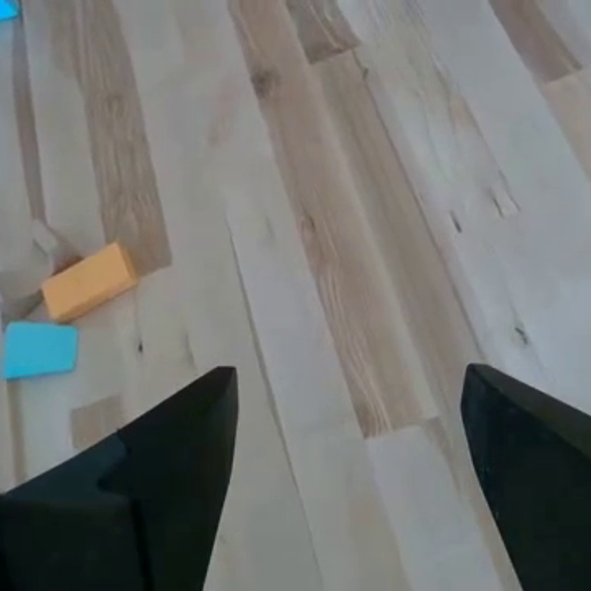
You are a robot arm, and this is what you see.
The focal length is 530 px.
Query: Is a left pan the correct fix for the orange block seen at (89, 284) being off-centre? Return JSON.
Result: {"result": "yes"}
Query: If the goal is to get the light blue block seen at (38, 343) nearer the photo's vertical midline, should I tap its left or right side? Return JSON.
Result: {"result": "left"}
